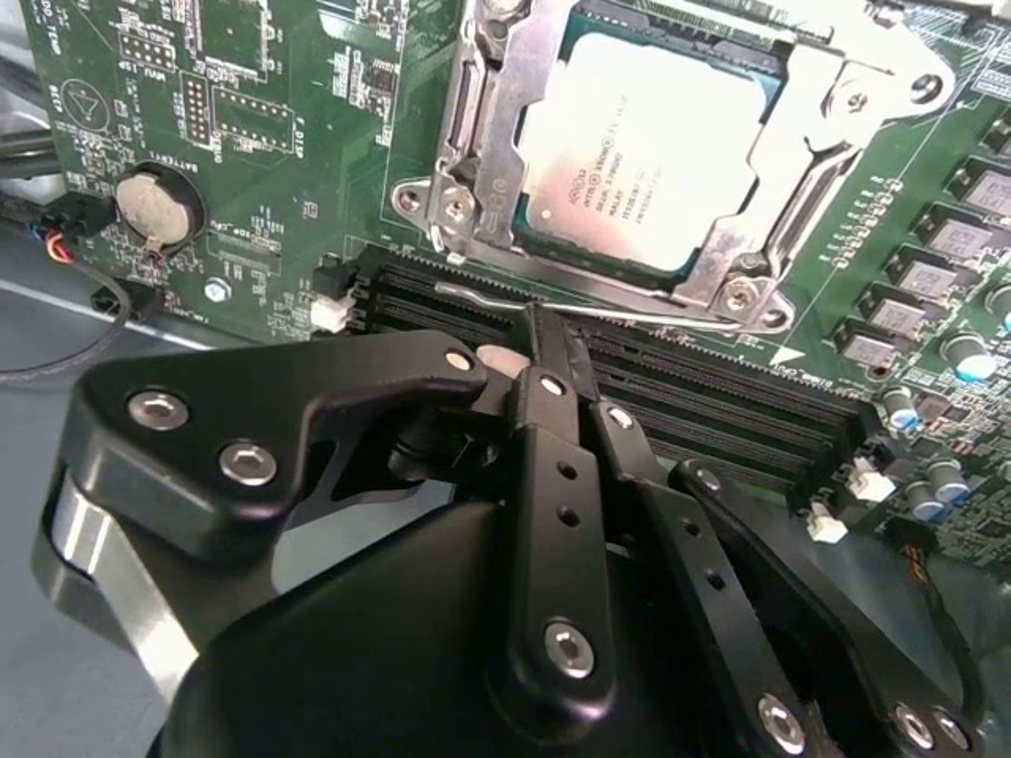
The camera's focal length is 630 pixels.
How far away does the motherboard socket located at (476, 150) sit from the point where this was shot? Roughly is fine.
Answer:
5 inches
Do you know how wide the cpu located at (656, 142) is? Roughly is fine.
Answer:
2 inches
How far back from the lens is the cpu located at (656, 142)? Roughly is fine.
Answer:
5 inches
